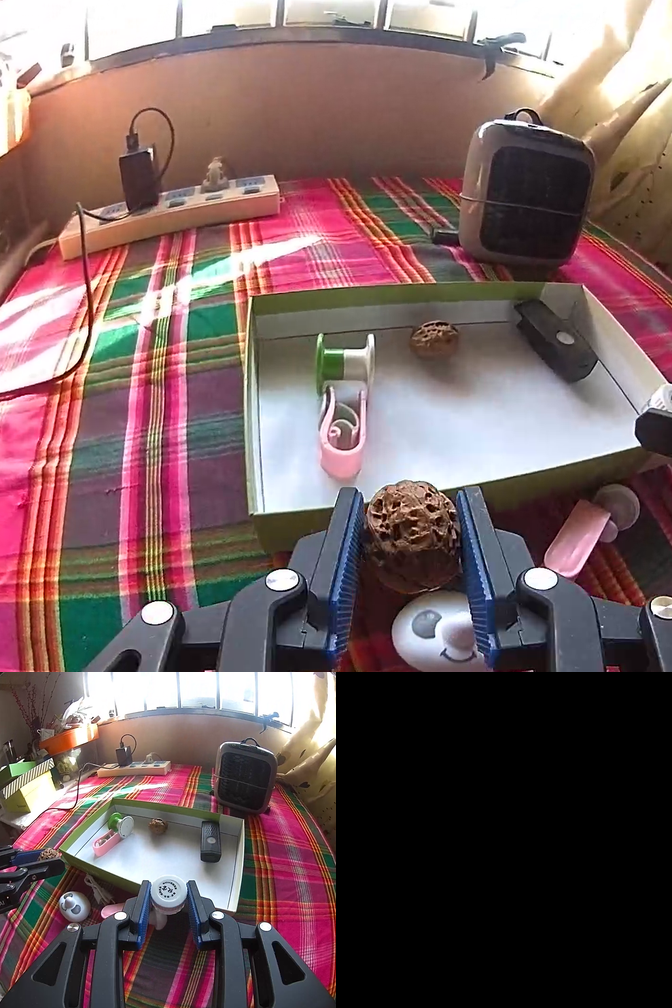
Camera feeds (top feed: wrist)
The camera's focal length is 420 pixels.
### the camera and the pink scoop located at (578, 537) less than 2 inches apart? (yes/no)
No

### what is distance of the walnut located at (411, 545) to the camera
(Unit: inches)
3.6 inches

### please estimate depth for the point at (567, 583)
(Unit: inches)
2.4 inches

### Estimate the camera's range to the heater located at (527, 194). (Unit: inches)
12.4 inches

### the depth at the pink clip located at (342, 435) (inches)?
7.8 inches

